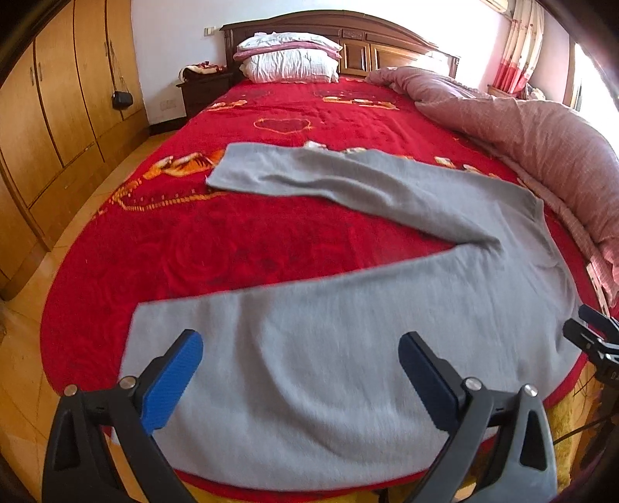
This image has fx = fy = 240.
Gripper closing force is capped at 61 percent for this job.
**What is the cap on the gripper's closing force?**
61 percent

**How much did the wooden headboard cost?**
I can't tell the headboard's price from a photo.

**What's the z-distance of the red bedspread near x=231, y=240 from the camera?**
23.6 cm.

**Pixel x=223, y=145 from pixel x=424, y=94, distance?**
85.2 cm.

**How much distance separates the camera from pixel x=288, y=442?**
12.8 cm.

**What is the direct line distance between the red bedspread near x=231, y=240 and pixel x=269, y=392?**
15.2 cm.

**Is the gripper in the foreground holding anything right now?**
No, it's holding nothing.

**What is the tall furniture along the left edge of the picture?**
It's a wooden wardrobe with several doors.

